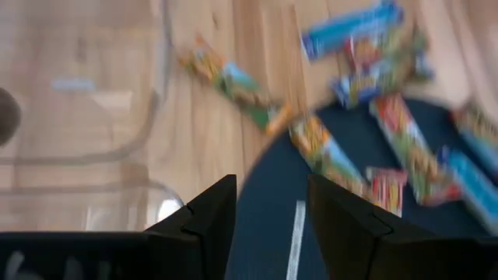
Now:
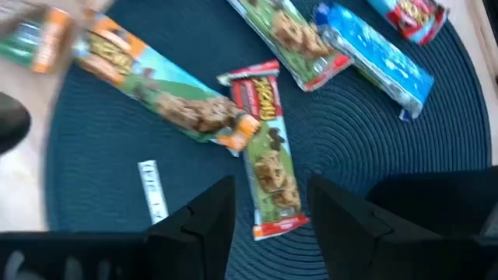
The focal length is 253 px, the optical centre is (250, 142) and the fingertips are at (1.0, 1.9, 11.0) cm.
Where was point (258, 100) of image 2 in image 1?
[389, 197]
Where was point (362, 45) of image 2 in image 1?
[472, 188]
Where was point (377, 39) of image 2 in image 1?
[486, 187]
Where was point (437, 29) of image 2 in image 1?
out of view
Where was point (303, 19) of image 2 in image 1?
[430, 155]
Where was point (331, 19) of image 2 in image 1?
[451, 162]
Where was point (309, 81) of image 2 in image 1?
[424, 198]
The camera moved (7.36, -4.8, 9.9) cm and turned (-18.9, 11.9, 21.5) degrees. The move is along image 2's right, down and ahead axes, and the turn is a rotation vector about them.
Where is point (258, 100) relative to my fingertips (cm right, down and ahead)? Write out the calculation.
Same point in image 1: (389, 197)
Lens distortion: small
Without the rotation = (389, 197) rotated by (18.9, -11.9, -21.5) degrees = (323, 72)
Shift in x = 323 - 258 = 65 px
Pixels from centre = 323 - 250 = 73 px
Depth = (focal length * move right - pixels from centre * move ahead) / shift = (253 * 7.36 - 73 * 9.9) / 65 = (1862.08 - 722.7) / 65 = 1139.38 / 65 = 17.5 cm
Right of the camera = (x - centre x) * depth / focal length = (258 - 250) * 17.5 / 253 = 0.6 cm
Down from the camera = (y - centre y) * depth / focal length = (100 - 142) * 17.5 / 253 = -2.9 cm
Offset = (right, down, depth) - fingertips = (0.6, -2.9, 17.5) - (1.0, 1.9, 11.0) = (-0.4, -4.8, 6.5) cm
Would closing now pinch that exact spot? no
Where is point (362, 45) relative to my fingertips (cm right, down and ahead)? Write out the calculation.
Same point in image 1: (472, 188)
Lens distortion: small, but there's too little parallax to triangulate reliably
Depth ~ 19.0 cm
Right of the camera = (x - centre x) * depth / focal length = (362 - 250) * 19.0 / 253 = 8.4 cm
Down from the camera = (y - centre y) * depth / focal length = (45 - 142) * 19.0 / 253 = -7.3 cm
Offset = (right, down, depth) - fingertips = (8.4, -7.3, 19.0) - (1.0, 1.9, 11.0) = (7.4, -9.2, 8.0) cm
Would closing now pinch that exact spot? no
